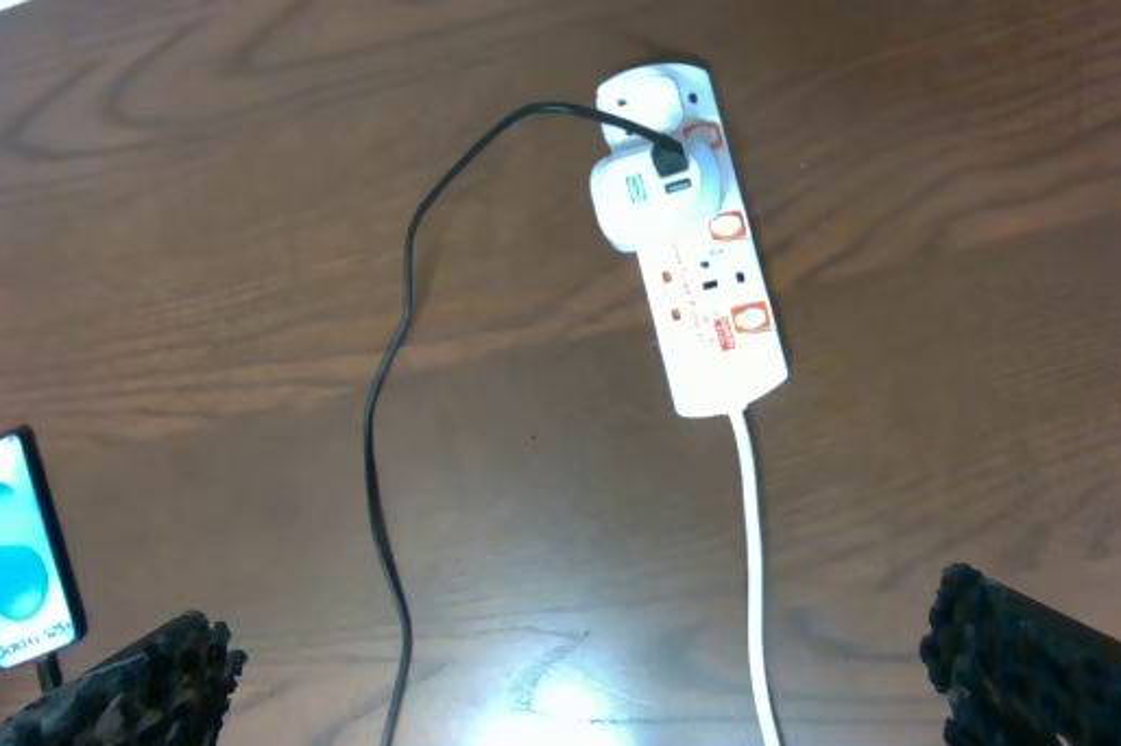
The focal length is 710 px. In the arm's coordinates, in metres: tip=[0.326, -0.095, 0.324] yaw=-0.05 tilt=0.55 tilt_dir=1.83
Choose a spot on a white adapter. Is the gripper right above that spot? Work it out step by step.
White adapter: pixel (674, 219)
Spot straight below the gripper: (656, 500)
Gap right in the picture ~ 0.014 m
Gap up in the picture ~ 0.151 m
Picture right, in the arm's axes = (cos(yaw), sin(yaw)) = (cos(-0.05), sin(-0.05)) = (0.999, -0.050)
Picture up, in the arm's axes = (-sin(yaw), cos(yaw)) = (0.050, 0.999)
Move = gap right * picture right + gap up * picture up = 0.014 * (0.999, -0.050) + 0.151 * (0.050, 0.999) = (0.022, 0.150) m
Goal = tip + move = (0.326, -0.095) + (0.022, 0.150) = (0.348, 0.055) m
Distance to move = sqrt(0.022**2 + 0.150**2) = 0.152 m
Lined up (within 0.02 m)? 0.152 >= 0.02, so no
